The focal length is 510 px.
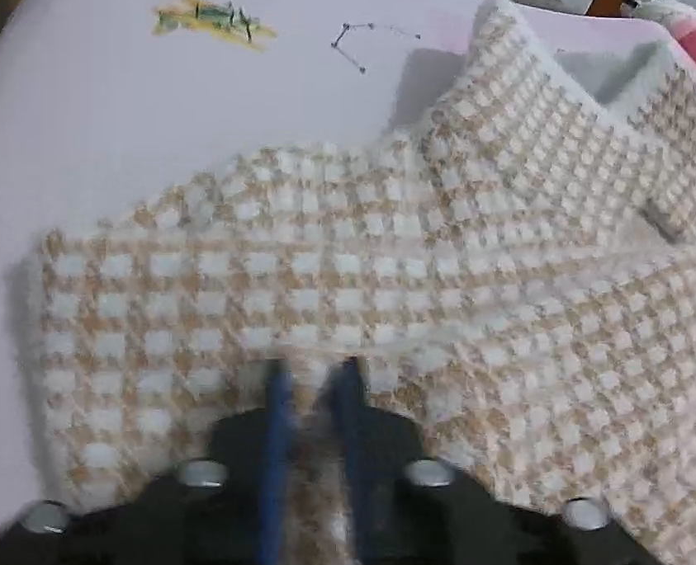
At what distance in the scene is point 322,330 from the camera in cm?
13.6

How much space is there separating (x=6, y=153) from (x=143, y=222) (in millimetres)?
74

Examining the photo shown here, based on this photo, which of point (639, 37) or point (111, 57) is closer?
point (111, 57)

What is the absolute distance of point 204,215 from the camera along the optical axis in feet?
0.506

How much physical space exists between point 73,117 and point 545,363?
195 millimetres

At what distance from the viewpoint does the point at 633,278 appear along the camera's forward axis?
166 mm

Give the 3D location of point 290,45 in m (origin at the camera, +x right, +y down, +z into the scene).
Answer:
(-0.028, -0.122, 0.241)

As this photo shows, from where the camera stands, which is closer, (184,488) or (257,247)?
(184,488)

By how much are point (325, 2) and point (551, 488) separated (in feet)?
0.929

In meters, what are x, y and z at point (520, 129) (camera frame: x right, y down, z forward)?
(0.077, -0.067, 0.209)

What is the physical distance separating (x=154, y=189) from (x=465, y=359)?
0.395ft

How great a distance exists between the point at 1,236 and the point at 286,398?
11.8cm

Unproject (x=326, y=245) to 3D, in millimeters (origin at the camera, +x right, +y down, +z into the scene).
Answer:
(-6, -11, 147)

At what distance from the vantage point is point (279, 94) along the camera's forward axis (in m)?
0.217

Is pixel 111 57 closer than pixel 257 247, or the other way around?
pixel 257 247

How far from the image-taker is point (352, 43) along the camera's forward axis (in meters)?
0.259

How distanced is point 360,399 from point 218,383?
1.62 inches

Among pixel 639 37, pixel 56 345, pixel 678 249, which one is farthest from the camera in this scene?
pixel 639 37

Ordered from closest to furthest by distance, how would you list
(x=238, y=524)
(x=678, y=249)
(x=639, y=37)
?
(x=238, y=524), (x=678, y=249), (x=639, y=37)

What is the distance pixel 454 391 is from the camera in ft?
0.420

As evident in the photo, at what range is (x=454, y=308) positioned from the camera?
154mm

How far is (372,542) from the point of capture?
6.9 centimetres

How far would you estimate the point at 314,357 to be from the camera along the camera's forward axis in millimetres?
130
